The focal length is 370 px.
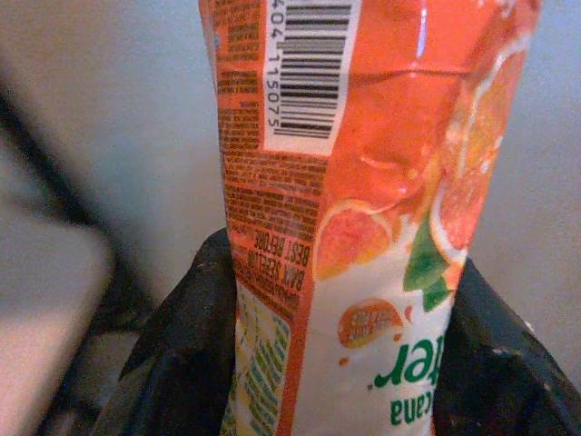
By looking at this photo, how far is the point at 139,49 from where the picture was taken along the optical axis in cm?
26.5

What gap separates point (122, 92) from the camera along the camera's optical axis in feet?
0.951

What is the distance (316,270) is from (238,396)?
29 millimetres

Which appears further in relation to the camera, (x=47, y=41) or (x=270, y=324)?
(x=47, y=41)

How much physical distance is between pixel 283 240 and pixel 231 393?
0.102ft

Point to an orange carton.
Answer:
[353, 199]

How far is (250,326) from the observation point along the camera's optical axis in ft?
0.217

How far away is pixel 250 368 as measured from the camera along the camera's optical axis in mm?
66

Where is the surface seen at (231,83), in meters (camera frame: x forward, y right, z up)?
(0.062, -0.011, 0.023)

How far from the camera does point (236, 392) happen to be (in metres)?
0.067

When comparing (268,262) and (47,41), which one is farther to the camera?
(47,41)

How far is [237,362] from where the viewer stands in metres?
0.068

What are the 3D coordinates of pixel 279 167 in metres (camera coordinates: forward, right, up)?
(0.060, -0.002, 0.008)

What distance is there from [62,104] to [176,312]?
0.307m

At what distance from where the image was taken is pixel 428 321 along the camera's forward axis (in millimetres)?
59

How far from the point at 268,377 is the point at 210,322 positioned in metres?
0.014

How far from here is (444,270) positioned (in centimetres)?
5.9
